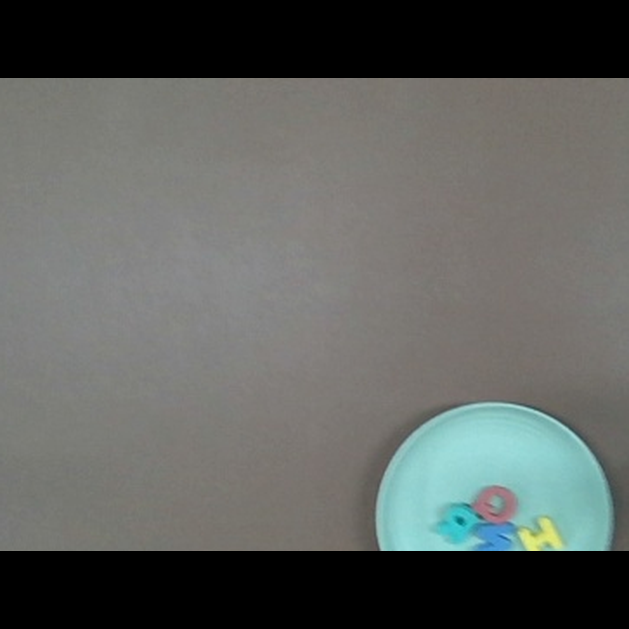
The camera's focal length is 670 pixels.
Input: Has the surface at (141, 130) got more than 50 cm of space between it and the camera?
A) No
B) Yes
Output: B
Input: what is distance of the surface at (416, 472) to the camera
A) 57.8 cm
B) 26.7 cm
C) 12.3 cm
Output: A
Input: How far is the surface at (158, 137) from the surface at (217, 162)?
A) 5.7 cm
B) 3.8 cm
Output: A
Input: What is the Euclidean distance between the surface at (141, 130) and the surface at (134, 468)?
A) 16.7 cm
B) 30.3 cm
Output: B
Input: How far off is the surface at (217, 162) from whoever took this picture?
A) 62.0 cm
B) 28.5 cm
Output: A
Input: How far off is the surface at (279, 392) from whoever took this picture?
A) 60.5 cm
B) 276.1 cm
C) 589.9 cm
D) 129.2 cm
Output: A
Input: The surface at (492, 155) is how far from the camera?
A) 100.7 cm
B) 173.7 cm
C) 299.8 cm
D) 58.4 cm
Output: D
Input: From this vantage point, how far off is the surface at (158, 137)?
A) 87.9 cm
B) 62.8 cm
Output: B
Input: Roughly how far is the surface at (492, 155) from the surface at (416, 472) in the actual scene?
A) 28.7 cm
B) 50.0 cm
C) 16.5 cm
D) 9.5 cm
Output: A
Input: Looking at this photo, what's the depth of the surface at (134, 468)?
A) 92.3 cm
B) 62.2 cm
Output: B
